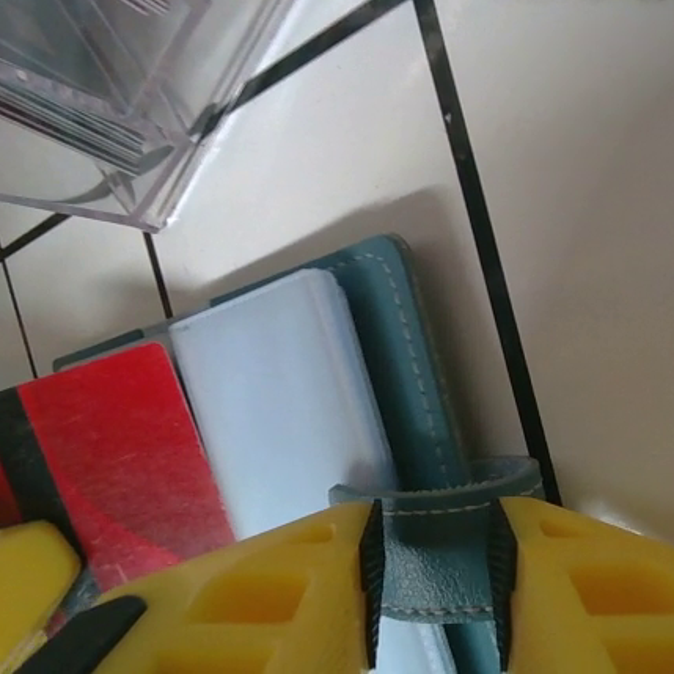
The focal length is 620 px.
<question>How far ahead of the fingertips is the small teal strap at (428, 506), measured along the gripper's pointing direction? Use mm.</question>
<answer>5 millimeters</answer>
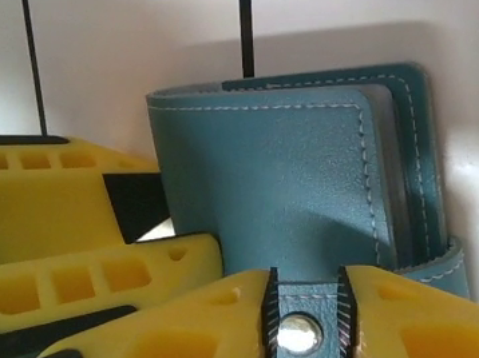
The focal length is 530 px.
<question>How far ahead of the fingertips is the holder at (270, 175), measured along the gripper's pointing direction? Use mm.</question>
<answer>36 millimeters</answer>
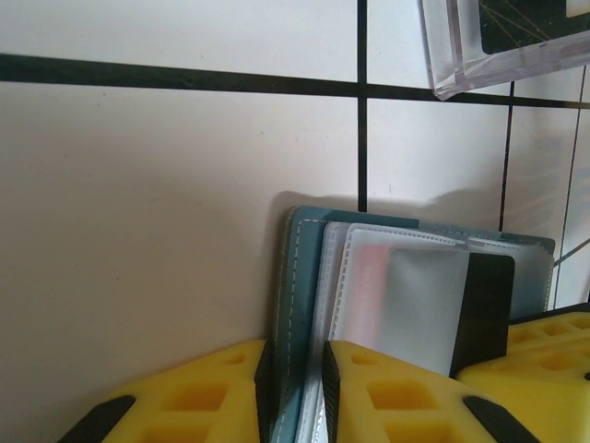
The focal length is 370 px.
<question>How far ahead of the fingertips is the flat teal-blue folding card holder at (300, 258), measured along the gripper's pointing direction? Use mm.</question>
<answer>6 millimeters</answer>
